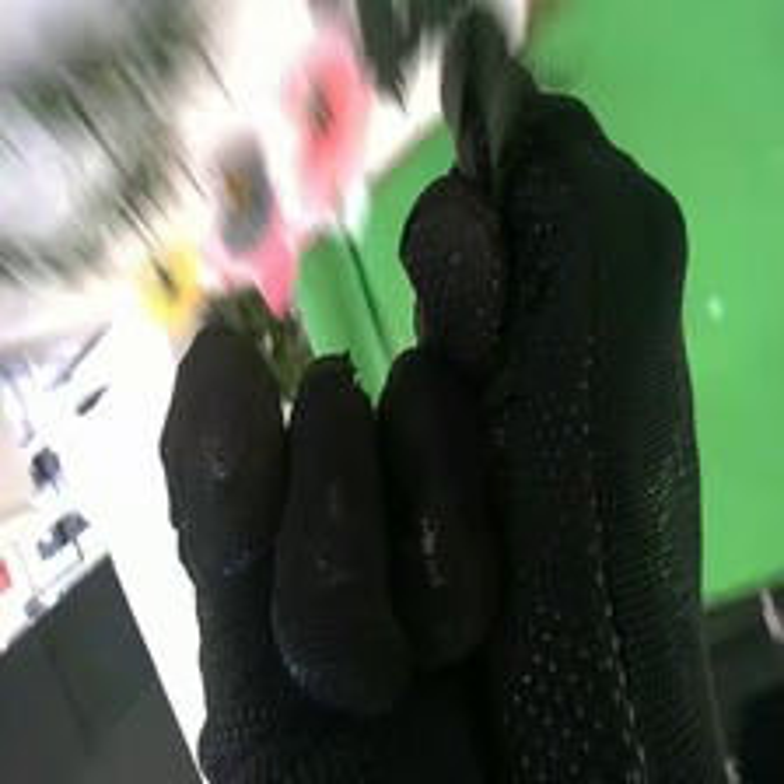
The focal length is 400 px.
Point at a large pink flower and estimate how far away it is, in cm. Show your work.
Location: (327, 96)
Edges: (299, 127), (368, 114)
Span in pixels = √((368 - 299)² + (127 - 114)²) = 70 px
Actual span ≈ 3.8 cm
Distance from the camera = focal length × actual span / span in pixels = 400 × 3.8 / 70 = 21.7 cm
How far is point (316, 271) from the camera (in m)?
1.39
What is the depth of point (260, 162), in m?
0.22
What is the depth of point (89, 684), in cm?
63.4
